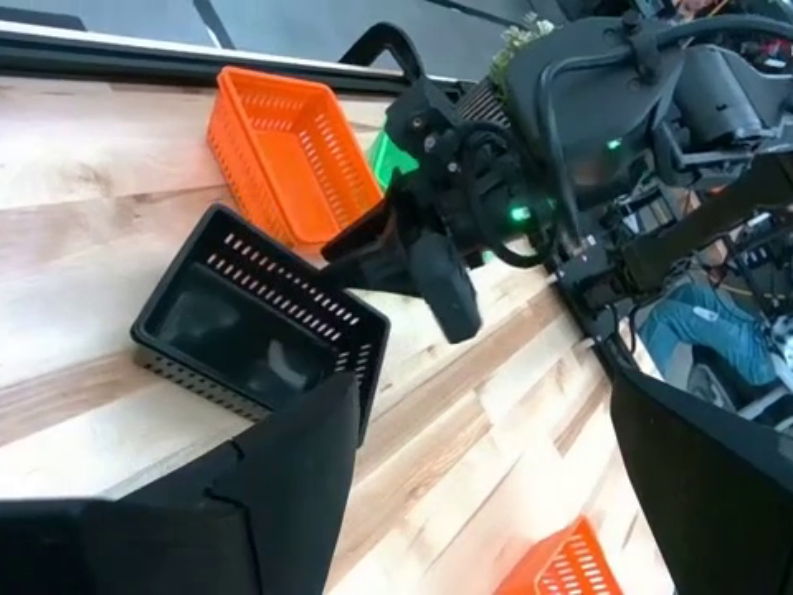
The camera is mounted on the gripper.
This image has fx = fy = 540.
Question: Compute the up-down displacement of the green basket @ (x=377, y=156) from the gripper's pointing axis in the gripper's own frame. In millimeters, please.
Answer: up by 12 millimetres

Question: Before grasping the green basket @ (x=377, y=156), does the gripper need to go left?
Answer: yes

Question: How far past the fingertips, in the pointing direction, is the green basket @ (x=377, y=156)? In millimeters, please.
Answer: 438 millimetres

